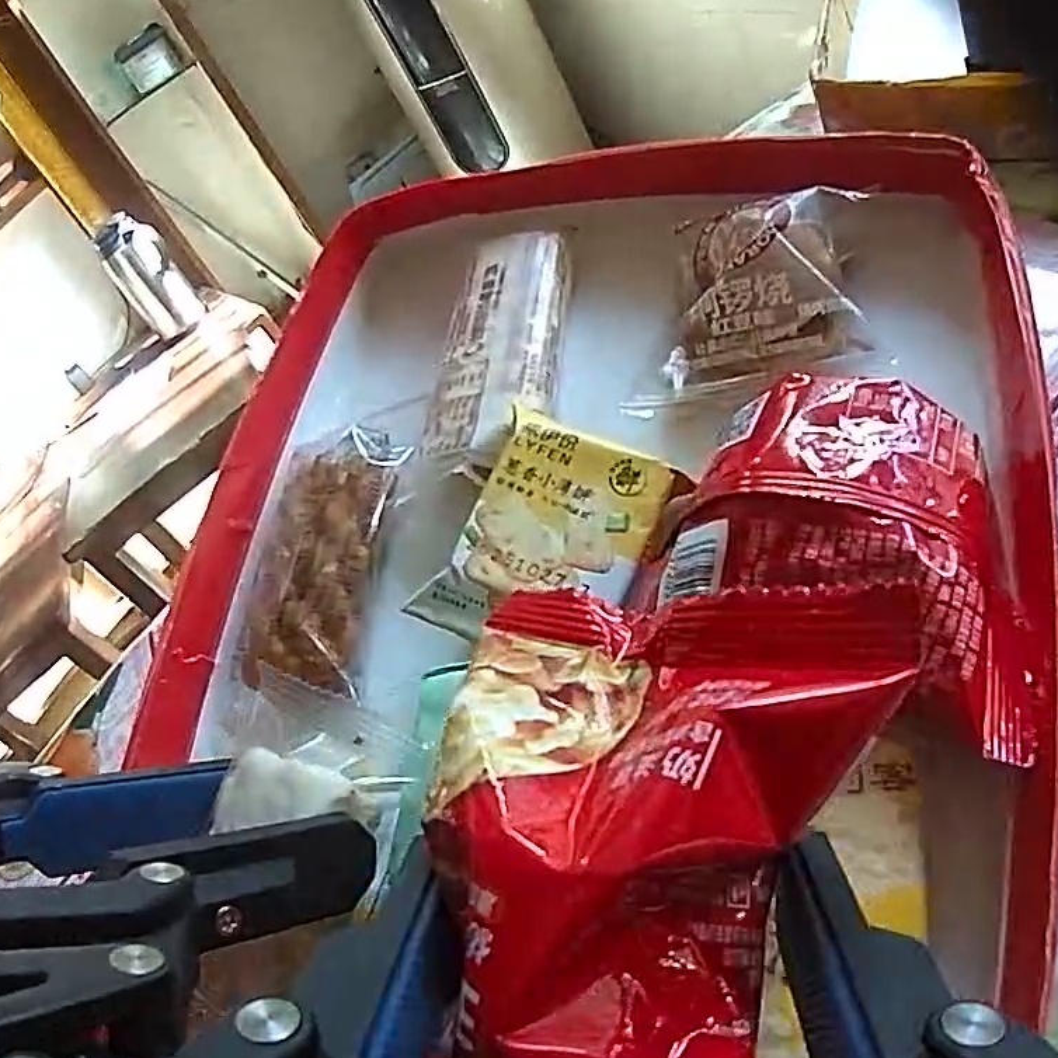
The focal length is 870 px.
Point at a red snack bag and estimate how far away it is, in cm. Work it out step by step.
Pixel: (626, 773)
Edge pixels: (427, 832), (765, 926)
Span in the image = sqrt((765 - 427)^2 + (926 - 832)^2) = 351 px
Actual span: about 4.2 cm
Depth = focal length * actual span / span in the image = 870 * 4.2 / 351 = 10.4 cm
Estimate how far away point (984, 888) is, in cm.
14.0
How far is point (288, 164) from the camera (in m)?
1.66
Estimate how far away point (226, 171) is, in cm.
156.4
